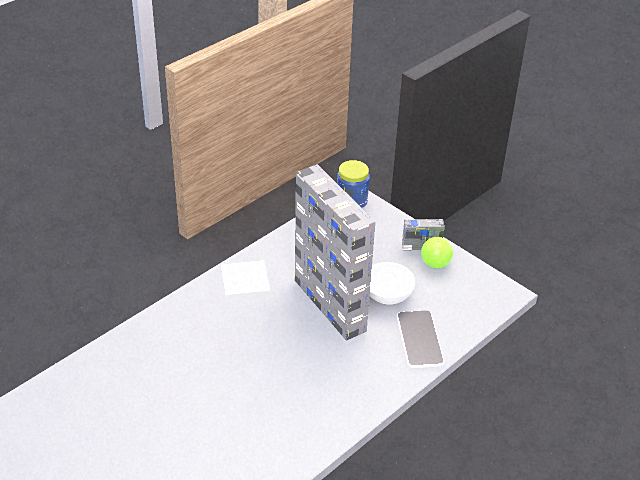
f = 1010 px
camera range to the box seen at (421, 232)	2.32m
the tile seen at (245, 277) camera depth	2.27m
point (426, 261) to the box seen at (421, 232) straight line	0.07m
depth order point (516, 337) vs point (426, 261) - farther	point (516, 337)
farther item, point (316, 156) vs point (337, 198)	point (316, 156)
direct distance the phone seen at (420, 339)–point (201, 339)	0.46m
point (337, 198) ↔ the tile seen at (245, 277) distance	0.37m
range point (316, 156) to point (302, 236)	1.89m
